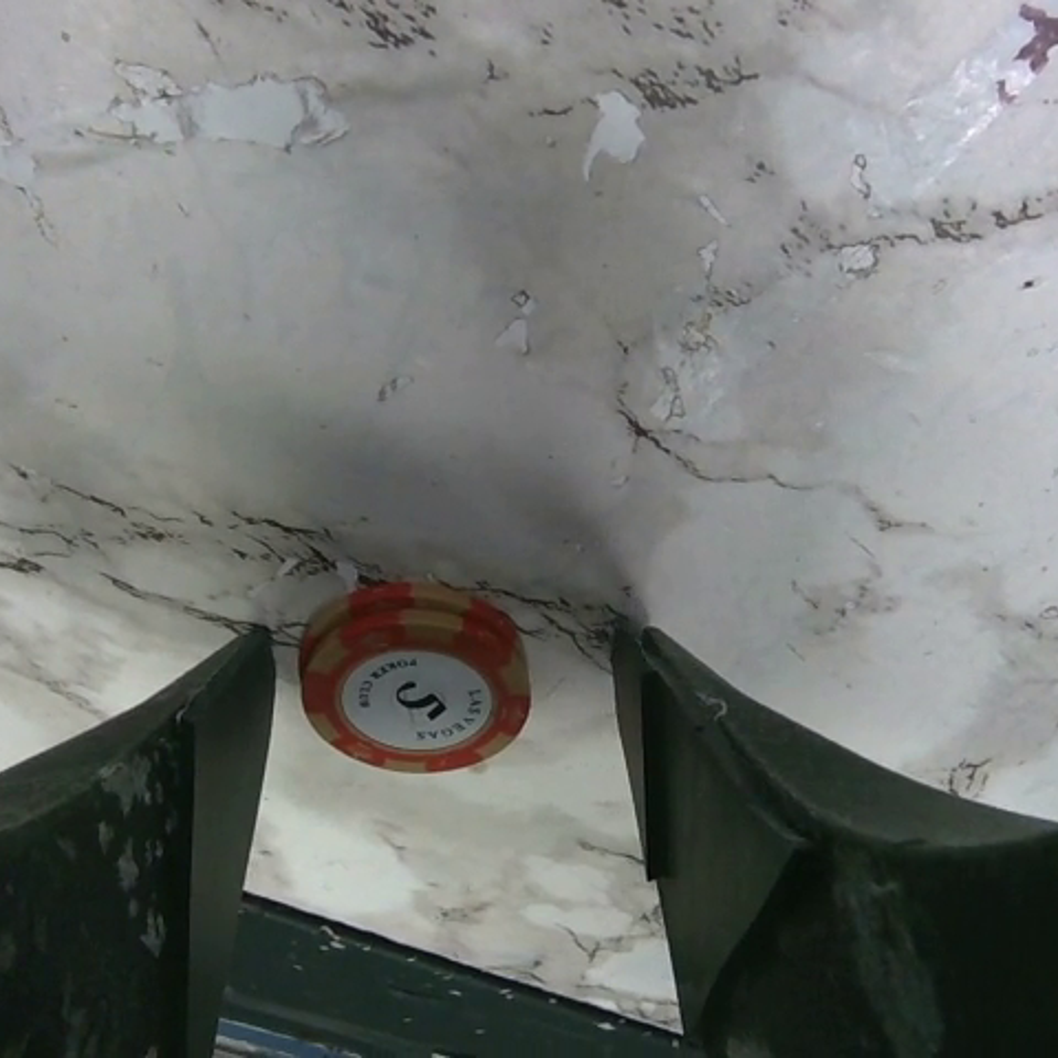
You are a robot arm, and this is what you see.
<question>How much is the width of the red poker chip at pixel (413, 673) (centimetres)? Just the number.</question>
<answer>3.7</answer>
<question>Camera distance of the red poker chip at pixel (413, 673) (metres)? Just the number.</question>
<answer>0.141</answer>
